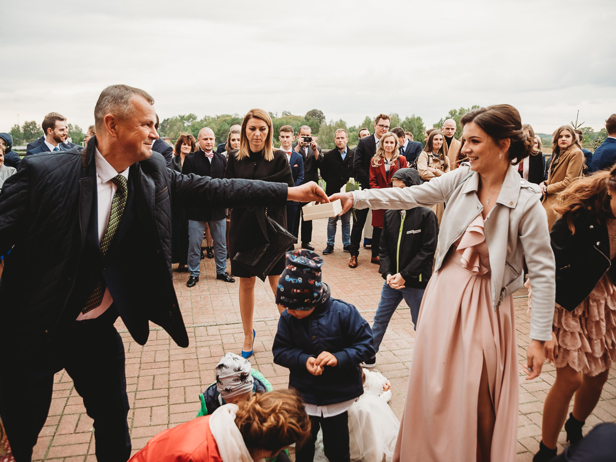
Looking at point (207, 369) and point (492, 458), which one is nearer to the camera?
point (492, 458)

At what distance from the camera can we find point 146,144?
86.2 inches

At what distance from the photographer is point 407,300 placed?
4.28 meters

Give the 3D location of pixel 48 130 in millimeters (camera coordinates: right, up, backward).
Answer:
(-3941, 1525, -6451)

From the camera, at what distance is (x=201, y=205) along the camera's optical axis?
104 inches

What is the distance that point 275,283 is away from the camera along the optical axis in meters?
4.58

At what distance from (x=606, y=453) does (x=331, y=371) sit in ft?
6.03

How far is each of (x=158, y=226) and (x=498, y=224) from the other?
1.80 meters

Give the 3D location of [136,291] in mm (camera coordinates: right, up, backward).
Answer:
(-948, -333, -2350)

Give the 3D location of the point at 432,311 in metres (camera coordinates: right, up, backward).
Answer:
(0.73, -0.47, -2.55)

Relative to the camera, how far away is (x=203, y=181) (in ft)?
8.68

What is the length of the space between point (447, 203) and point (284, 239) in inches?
68.3

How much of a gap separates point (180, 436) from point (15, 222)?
1260 mm

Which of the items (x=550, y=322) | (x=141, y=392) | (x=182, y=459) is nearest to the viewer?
(x=182, y=459)

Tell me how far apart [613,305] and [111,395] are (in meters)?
3.22

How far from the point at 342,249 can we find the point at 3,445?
7.75m

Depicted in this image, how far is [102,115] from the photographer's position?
6.94 ft

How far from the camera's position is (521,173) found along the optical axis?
743 centimetres

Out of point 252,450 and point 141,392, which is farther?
point 141,392

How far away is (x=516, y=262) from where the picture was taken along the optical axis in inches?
92.0

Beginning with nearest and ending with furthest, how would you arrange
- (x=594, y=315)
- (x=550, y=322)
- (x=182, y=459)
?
(x=182, y=459), (x=550, y=322), (x=594, y=315)

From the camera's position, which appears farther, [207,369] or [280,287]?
[207,369]

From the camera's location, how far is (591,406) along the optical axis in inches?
122
